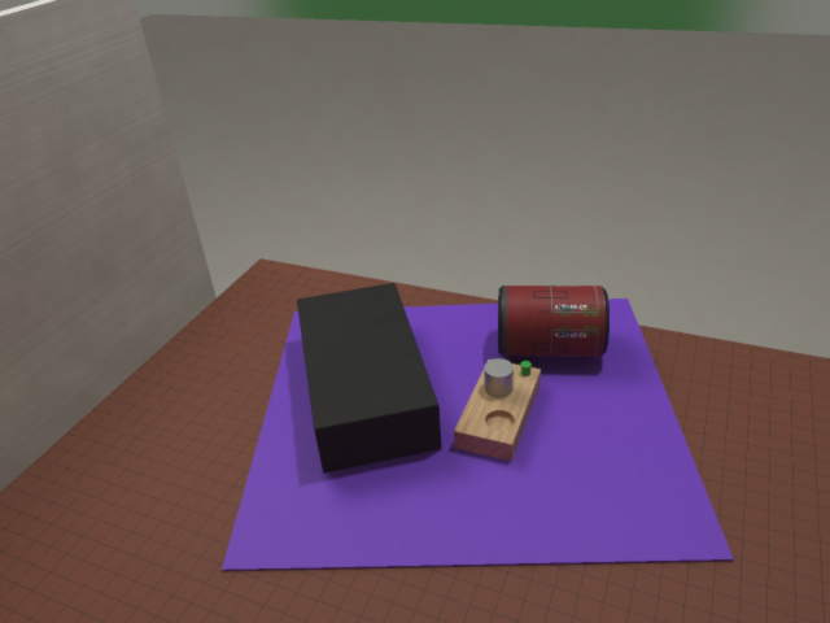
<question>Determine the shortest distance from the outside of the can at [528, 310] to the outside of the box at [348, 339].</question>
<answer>85 mm</answer>
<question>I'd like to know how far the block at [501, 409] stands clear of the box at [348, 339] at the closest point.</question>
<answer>12 mm</answer>
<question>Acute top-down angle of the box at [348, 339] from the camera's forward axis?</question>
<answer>10°</answer>
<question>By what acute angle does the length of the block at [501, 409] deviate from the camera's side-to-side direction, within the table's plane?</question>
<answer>68°</answer>
